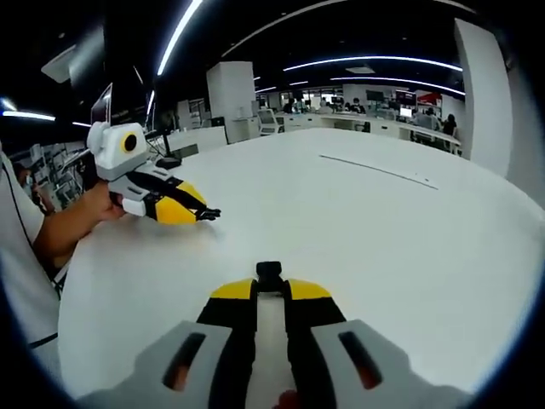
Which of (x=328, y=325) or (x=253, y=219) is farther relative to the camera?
(x=253, y=219)

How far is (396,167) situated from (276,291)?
44.4 centimetres

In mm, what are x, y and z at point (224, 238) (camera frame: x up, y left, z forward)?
(-35, 54, 199)

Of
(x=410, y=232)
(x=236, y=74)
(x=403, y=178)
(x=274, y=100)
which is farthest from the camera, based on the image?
(x=274, y=100)

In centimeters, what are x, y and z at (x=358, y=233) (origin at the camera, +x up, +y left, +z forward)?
(-3.0, -9.6, 18.5)

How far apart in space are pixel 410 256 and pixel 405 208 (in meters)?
0.112

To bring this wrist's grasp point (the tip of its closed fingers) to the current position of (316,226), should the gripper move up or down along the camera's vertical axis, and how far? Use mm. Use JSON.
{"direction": "up", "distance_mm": 33}

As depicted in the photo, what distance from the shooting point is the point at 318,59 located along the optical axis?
12.287ft

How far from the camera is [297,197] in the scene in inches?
10.86

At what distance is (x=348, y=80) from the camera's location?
4412 mm

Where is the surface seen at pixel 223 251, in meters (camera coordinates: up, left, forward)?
(-0.046, 0.050, 0.178)

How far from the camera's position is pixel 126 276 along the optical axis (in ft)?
0.457

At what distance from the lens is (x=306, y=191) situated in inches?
11.54

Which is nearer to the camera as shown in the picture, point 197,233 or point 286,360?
point 286,360

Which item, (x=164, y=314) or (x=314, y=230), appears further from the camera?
(x=314, y=230)

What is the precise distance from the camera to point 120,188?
0.164 meters

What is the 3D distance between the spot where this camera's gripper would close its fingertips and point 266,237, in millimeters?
74

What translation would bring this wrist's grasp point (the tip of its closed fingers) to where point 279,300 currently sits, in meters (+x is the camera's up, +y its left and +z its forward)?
(-0.016, 0.006, -0.002)

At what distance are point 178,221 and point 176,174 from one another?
0.336 metres

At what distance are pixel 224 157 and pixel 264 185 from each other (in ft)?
1.013

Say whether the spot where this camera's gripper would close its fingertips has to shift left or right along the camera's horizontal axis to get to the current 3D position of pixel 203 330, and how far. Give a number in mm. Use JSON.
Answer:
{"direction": "left", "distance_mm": 39}

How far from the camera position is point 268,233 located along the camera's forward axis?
201 millimetres

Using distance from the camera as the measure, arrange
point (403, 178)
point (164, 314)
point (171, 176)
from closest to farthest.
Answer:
point (164, 314)
point (171, 176)
point (403, 178)

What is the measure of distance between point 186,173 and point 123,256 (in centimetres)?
32.6

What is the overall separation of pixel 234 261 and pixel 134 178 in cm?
18.0

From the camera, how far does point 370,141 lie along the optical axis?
672 mm

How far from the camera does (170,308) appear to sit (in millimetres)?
115
